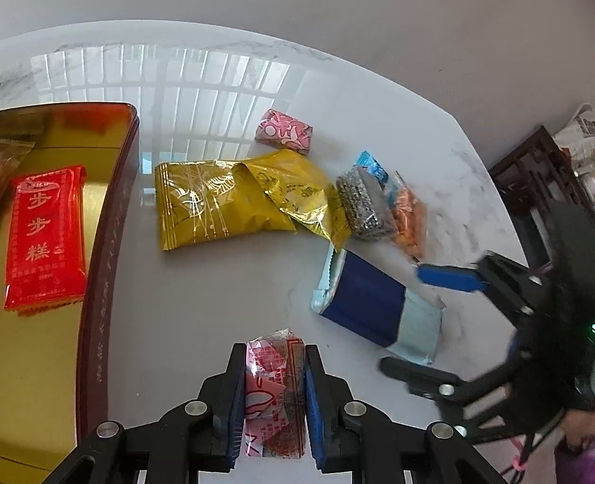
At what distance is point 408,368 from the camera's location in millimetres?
154

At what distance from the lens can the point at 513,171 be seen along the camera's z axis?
165.3 cm

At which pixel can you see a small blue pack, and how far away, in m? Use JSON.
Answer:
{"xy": [374, 167], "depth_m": 0.280}

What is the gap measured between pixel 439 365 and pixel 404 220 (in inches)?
5.43

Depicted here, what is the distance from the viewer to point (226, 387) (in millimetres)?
80

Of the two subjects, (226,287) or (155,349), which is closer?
(155,349)

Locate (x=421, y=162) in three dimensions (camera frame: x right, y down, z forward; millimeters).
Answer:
(180, -119, 385)

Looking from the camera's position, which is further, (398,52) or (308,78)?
(398,52)

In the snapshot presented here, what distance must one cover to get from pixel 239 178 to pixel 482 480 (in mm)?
211

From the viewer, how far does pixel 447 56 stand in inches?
39.94

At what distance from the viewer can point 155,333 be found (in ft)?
0.500

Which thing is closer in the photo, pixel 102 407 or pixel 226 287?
pixel 102 407

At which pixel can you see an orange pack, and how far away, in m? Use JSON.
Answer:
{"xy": [410, 217], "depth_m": 0.263}

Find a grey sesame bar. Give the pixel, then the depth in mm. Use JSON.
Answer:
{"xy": [365, 202], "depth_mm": 233}

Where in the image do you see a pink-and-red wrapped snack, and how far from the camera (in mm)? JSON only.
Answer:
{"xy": [272, 382], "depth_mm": 97}

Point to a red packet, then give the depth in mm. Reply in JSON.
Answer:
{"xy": [45, 236], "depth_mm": 133}

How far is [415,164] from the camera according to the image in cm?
37.3

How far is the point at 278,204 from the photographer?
212mm

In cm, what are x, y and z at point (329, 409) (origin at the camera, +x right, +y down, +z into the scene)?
(1.0, 4.7, 7.2)

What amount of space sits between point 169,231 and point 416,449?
0.575 ft

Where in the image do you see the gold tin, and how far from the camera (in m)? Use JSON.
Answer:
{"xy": [107, 250], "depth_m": 0.137}

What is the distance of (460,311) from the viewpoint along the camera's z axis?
0.273 m

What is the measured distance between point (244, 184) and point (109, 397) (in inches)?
6.58
